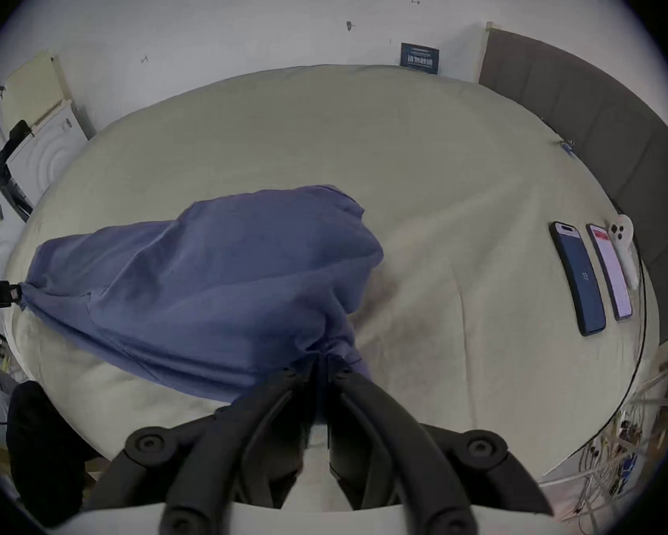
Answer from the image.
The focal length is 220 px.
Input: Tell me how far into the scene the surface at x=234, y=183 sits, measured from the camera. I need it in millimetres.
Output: 224
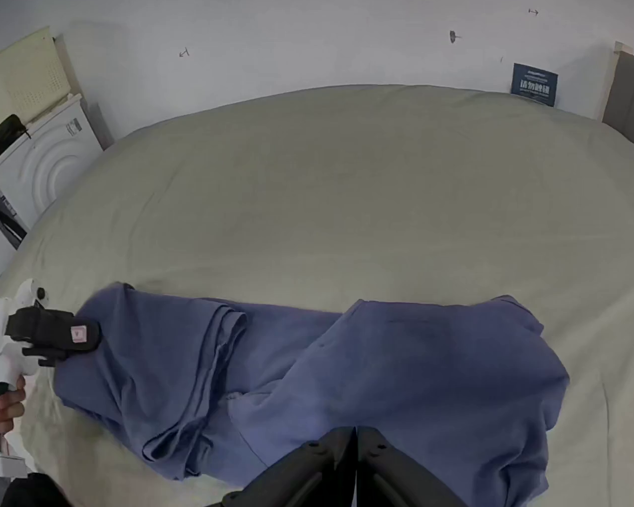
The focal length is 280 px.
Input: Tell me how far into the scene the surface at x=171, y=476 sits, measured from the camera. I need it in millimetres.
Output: 152
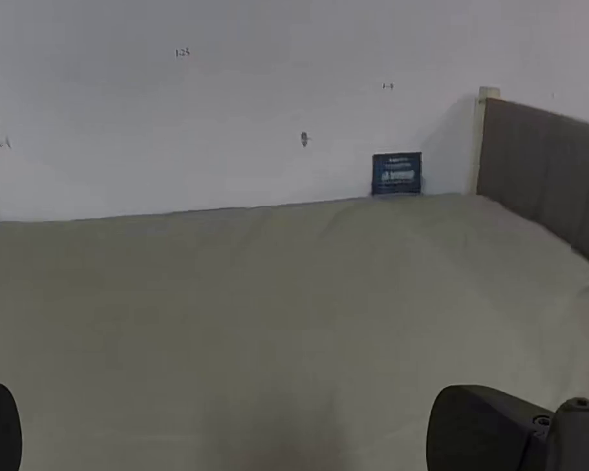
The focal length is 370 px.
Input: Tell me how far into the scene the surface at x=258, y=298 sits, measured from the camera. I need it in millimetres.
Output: 660
